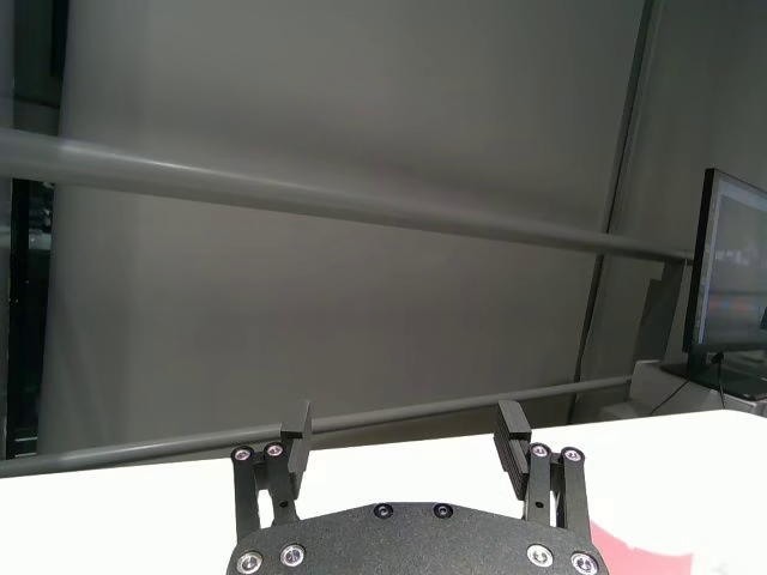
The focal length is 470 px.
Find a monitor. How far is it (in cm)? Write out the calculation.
Position in the image: (728, 288)
Opposite edges: (725, 174), (725, 350)
Size in pixels = 350 - 174 = 176 px
True size ≈ 37.1 cm
Distance from the camera = focal length × true size / size in pixels = 470 × 37.1 / 176 = 99.1 cm
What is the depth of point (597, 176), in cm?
132.4
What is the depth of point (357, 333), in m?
0.960
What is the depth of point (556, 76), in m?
1.157
